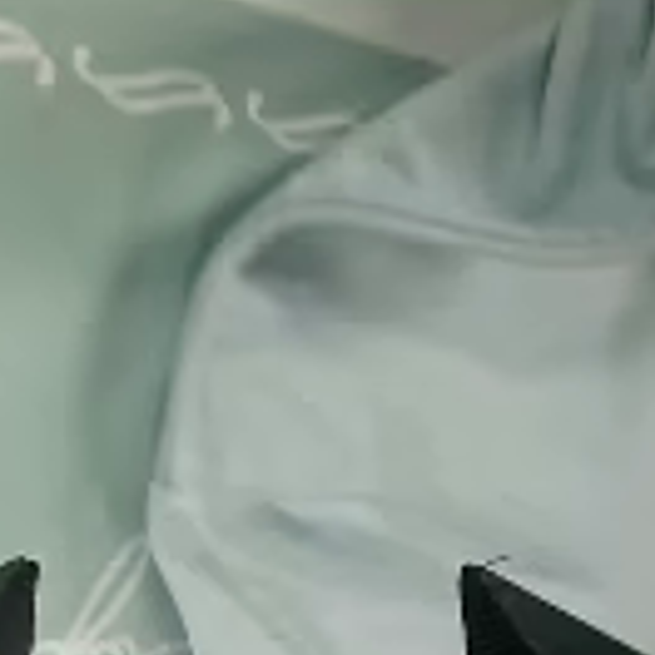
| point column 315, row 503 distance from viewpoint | 0.265 m. |
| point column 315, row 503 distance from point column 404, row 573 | 0.034 m. |
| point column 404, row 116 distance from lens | 0.245 m. |
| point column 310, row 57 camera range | 0.232 m. |
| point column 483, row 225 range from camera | 0.261 m. |
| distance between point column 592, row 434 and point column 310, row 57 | 0.127 m. |
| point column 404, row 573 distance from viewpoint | 0.283 m. |
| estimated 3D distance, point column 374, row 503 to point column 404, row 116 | 0.087 m. |
